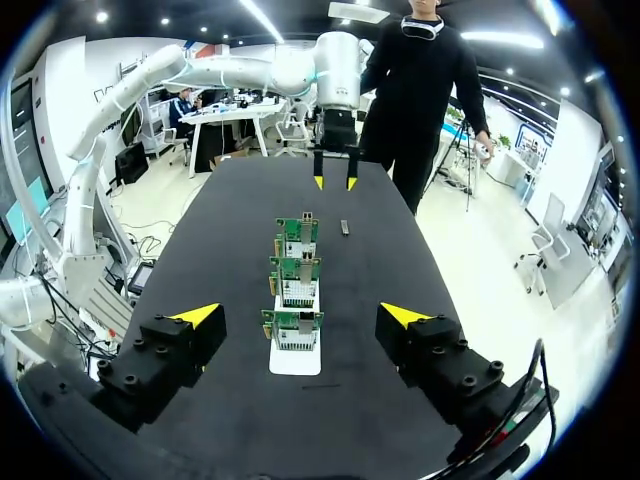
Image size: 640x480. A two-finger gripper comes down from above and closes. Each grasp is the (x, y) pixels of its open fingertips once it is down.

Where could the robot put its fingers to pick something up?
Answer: [[256, 313], [328, 328]]

